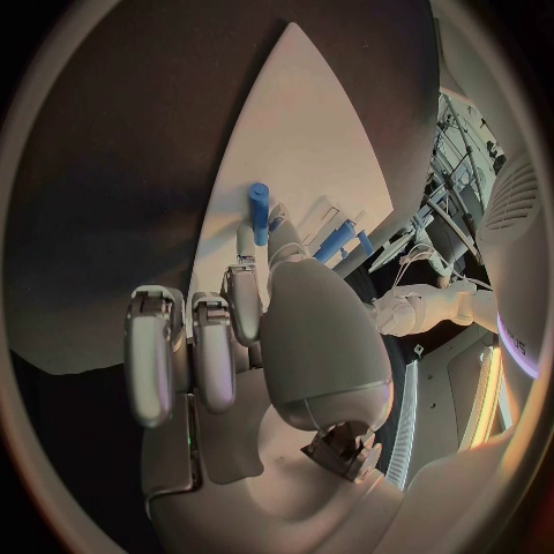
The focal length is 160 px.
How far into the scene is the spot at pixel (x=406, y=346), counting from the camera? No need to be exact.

Around 205 centimeters.

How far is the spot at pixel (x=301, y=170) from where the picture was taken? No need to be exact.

Around 11 centimeters.

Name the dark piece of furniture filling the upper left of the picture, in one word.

Table

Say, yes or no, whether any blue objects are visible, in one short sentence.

Yes, there are blue objects in view.

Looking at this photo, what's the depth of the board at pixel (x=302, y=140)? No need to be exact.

Around 9 centimeters.

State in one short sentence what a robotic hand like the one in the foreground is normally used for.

It is normally used for gripping and handling objects.

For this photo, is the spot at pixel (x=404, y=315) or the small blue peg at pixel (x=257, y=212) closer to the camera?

The small blue peg at pixel (x=257, y=212).

